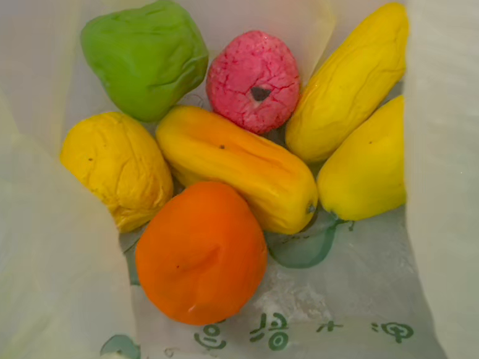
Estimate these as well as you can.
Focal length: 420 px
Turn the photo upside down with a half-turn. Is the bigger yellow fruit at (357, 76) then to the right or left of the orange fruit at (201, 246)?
left

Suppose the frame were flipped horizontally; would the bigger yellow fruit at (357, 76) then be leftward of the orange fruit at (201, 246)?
yes

